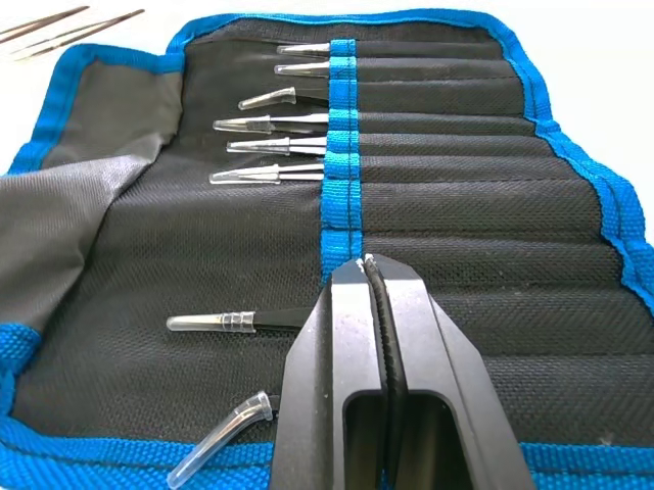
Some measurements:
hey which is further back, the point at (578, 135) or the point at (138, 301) The point at (578, 135)
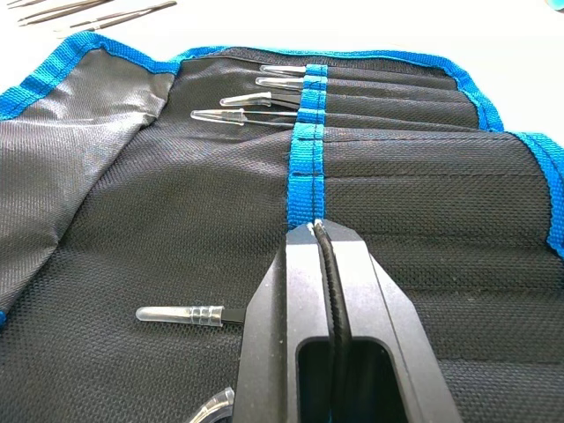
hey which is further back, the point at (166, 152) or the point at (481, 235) The point at (166, 152)
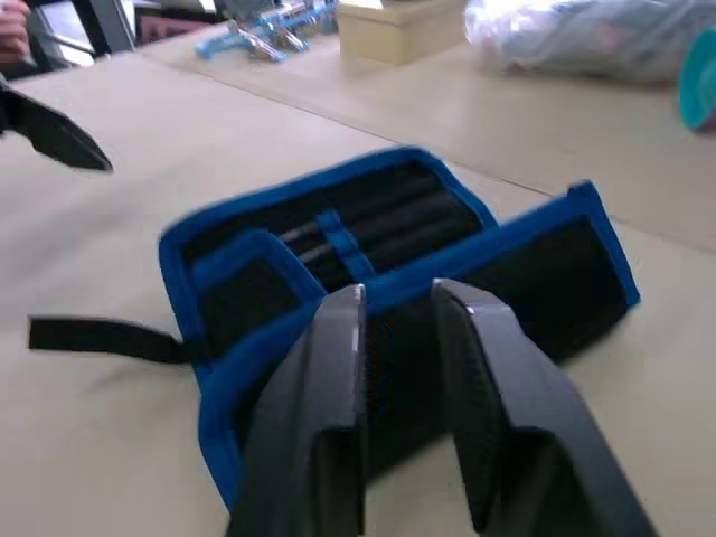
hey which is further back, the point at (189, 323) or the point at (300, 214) The point at (300, 214)
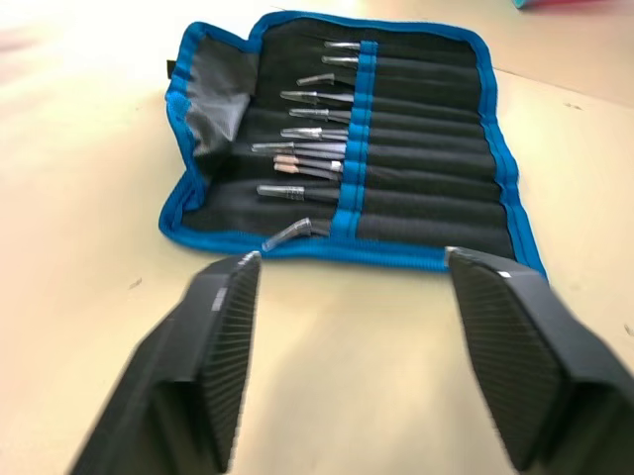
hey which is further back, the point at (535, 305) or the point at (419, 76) The point at (419, 76)
